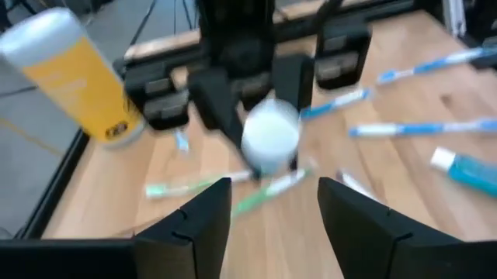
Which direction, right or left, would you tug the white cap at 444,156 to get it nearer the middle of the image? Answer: Left.
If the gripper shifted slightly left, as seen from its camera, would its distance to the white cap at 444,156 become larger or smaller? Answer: Larger.
